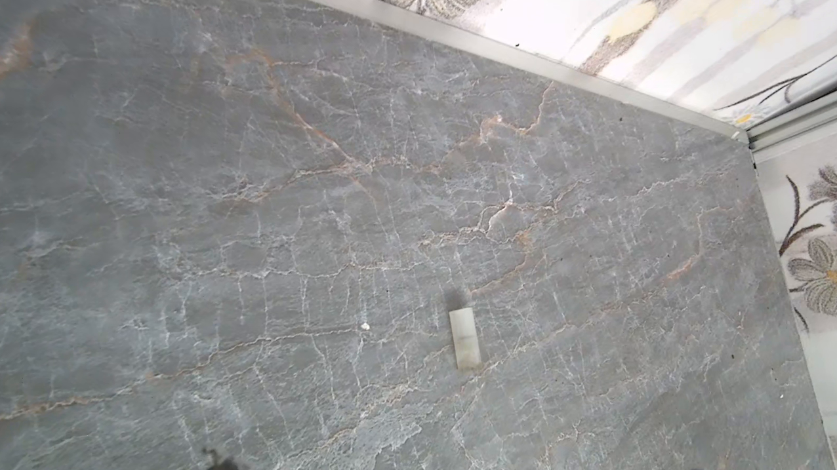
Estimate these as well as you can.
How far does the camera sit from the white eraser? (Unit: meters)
0.28 m.

